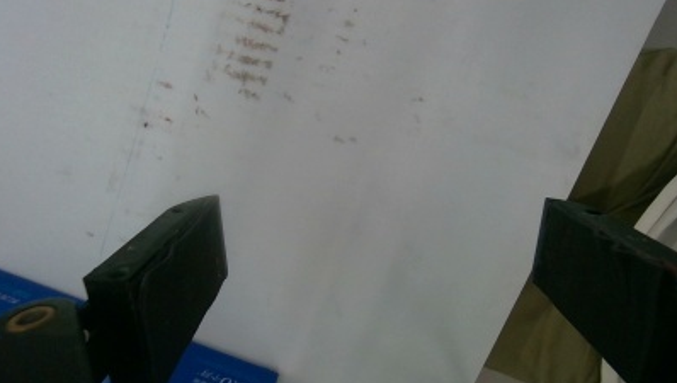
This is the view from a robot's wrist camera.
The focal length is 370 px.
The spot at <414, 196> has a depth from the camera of 10.2 inches.
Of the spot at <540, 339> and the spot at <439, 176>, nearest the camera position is the spot at <439, 176>.
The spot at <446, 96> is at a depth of 9.8 inches.
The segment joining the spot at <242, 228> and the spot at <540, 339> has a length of 12.2 inches.
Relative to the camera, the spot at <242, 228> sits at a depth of 10.6 inches.
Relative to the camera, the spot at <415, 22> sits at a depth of 9.6 inches.
